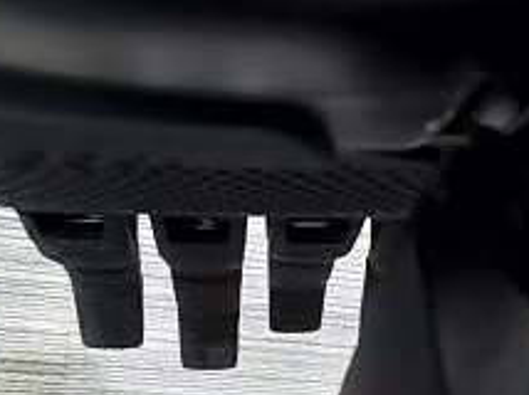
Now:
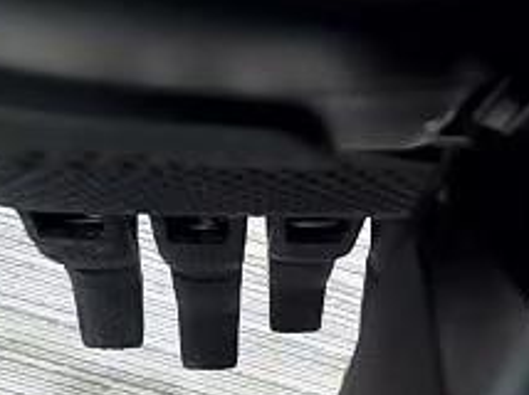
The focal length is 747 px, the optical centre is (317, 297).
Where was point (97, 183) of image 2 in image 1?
on the gripper
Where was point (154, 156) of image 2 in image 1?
on the gripper
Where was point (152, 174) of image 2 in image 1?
on the gripper
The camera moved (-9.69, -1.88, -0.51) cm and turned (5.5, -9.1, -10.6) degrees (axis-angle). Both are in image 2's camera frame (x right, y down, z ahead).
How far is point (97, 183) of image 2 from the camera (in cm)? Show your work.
In image 1: it moves with the camera, so can't triangulate
Depth by eye ≈ 8.1 cm
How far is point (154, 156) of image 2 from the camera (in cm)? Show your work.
In image 1: it moves with the camera, so can't triangulate
Depth by eye ≈ 7.5 cm
